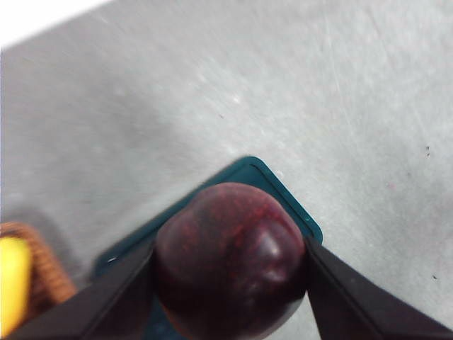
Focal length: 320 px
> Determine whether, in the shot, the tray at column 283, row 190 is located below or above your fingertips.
Above
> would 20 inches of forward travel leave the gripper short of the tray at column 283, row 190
No
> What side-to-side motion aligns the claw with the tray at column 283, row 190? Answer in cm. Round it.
Right: 7 centimetres
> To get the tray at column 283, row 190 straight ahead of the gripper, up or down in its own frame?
Down
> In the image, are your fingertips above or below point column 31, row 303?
Above
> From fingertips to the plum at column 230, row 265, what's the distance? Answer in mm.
Roughly 26 millimetres
